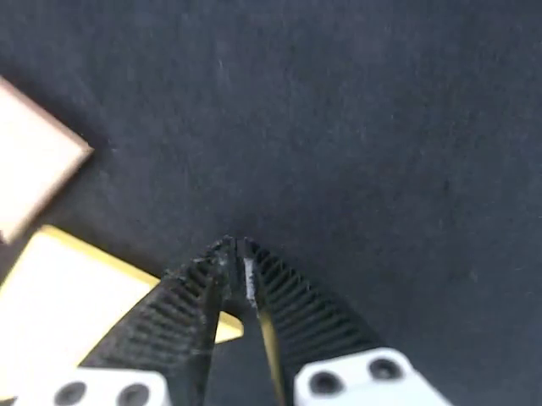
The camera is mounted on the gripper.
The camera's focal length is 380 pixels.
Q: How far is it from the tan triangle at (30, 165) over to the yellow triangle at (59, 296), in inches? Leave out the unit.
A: 1.6
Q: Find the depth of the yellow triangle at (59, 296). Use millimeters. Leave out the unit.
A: 117
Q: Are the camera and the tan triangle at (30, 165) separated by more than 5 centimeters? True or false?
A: True.
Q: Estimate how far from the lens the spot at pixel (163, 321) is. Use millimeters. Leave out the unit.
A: 92
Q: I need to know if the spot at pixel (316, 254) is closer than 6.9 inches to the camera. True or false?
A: True.
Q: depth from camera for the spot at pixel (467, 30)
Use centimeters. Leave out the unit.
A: 12.0
